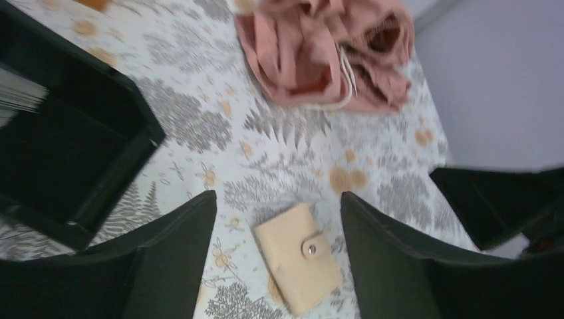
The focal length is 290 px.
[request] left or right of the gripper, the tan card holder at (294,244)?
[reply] right
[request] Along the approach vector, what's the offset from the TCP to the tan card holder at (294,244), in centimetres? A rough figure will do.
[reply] 5
